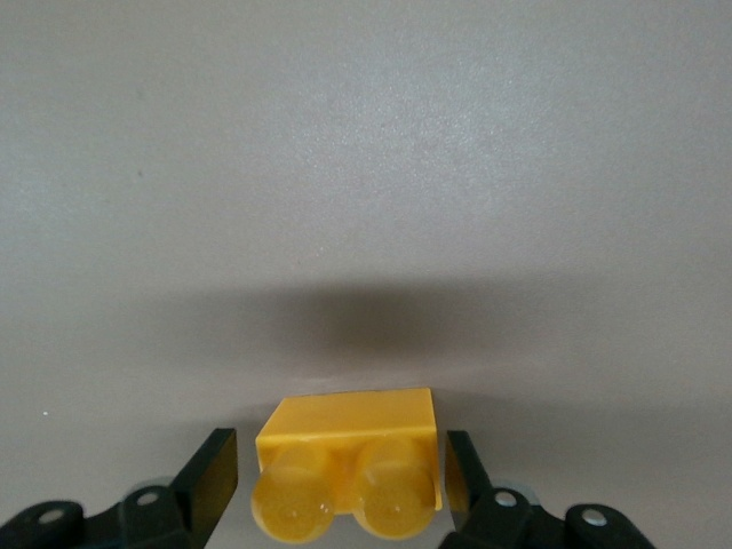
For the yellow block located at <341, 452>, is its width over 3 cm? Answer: yes
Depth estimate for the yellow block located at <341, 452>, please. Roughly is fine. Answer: The camera is separated from the yellow block located at <341, 452> by 15 cm.
